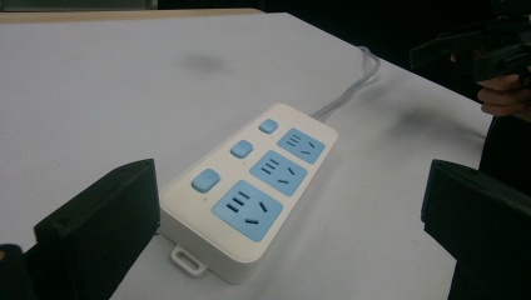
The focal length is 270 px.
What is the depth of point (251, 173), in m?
0.191
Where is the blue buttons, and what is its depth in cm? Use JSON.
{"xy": [206, 180], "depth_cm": 17.4}
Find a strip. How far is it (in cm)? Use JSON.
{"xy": [251, 188], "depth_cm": 18.0}
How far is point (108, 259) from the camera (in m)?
0.064
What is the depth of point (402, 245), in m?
0.213
